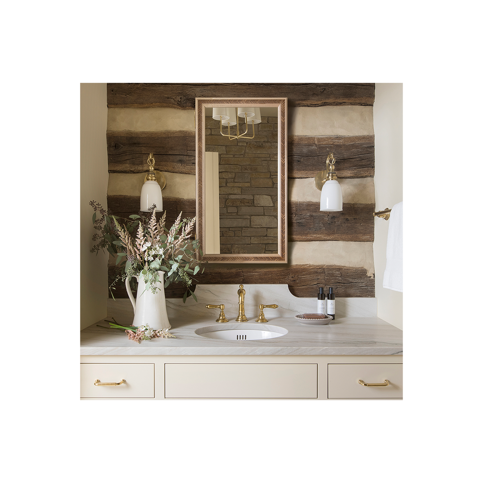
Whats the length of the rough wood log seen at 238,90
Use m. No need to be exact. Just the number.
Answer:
1.4
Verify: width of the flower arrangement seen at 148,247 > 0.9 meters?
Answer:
No.
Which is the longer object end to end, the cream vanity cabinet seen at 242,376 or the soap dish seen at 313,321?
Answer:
cream vanity cabinet
